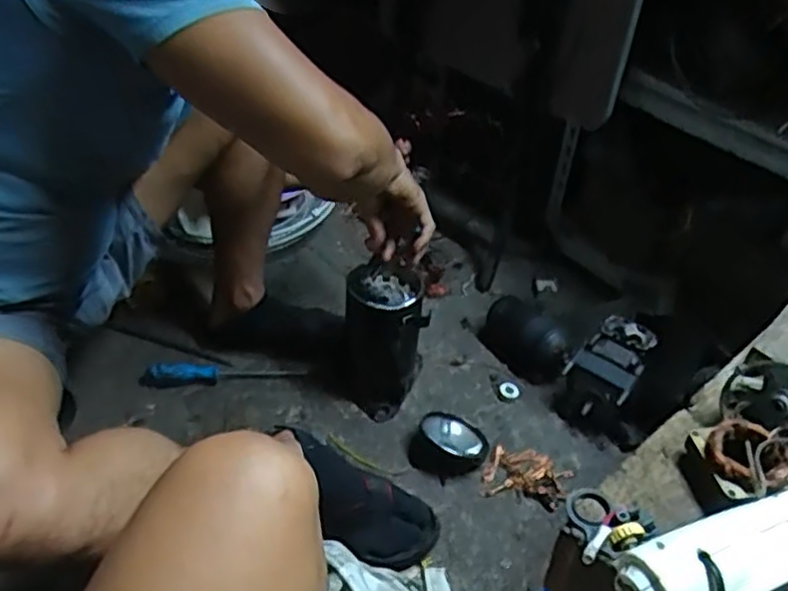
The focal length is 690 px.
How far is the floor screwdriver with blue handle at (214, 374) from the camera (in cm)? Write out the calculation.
Edge pixels: (142, 375), (308, 375)
Real size ≈ 26.8 cm
Size in pixels = 308 − 142 = 166 px
Distance = focal length × real size / size in pixels = 690 × 26.8 / 166 = 111.4 cm
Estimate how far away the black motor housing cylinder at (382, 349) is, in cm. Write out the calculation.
Edge pixels: (378, 259), (378, 422)
Real size ≈ 25.3 cm
Size in pixels = 422 − 259 = 163 px
Distance = focal length × real size / size in pixels = 690 × 25.3 / 163 = 107.1 cm
